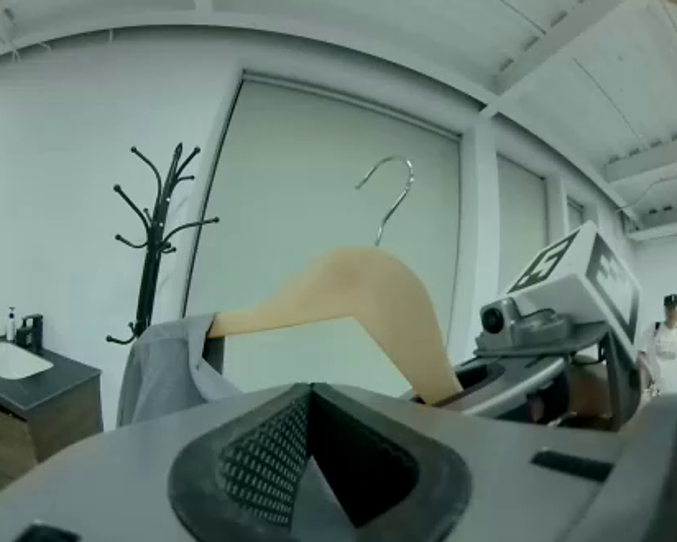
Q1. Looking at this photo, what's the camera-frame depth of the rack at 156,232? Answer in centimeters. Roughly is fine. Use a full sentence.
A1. The rack at 156,232 has a depth from the camera of 71 centimeters.

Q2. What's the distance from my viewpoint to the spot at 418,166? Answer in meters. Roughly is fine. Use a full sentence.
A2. The spot at 418,166 appears at a camera distance of 1.59 meters.

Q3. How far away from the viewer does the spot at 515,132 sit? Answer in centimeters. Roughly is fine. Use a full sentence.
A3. The spot at 515,132 lies at roughly 165 centimeters from the camera.

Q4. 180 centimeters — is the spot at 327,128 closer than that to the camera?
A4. Yes.

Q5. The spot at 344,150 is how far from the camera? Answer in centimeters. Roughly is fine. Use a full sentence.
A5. Seen from the camera, the spot at 344,150 lies at a depth of 146 centimeters.

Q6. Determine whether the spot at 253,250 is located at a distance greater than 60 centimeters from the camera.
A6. Yes.

